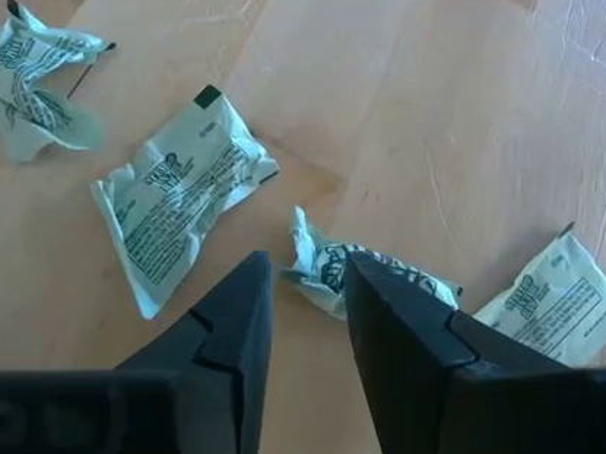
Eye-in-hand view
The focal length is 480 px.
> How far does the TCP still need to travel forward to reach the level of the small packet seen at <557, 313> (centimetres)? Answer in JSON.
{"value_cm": 1.7}
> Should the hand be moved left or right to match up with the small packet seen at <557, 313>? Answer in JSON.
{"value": "right"}
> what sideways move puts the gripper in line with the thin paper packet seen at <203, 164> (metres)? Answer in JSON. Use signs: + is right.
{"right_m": -0.028}
